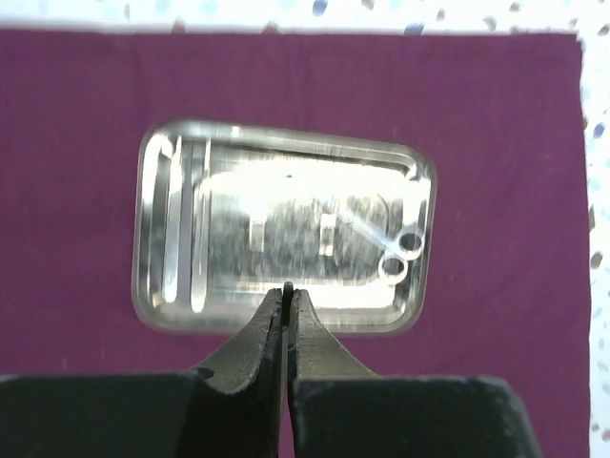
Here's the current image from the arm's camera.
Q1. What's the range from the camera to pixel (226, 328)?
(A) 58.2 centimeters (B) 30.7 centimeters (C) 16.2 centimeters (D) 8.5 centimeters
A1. B

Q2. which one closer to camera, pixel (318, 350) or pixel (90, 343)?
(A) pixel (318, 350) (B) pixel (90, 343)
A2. A

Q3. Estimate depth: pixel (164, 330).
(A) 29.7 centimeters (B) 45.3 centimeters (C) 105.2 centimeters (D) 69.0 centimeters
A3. A

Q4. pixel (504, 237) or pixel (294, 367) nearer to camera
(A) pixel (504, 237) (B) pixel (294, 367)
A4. B

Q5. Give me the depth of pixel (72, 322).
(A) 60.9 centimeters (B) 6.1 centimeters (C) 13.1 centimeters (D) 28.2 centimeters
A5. D

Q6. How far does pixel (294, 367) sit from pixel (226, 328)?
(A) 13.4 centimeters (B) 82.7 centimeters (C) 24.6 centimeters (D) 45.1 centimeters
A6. C

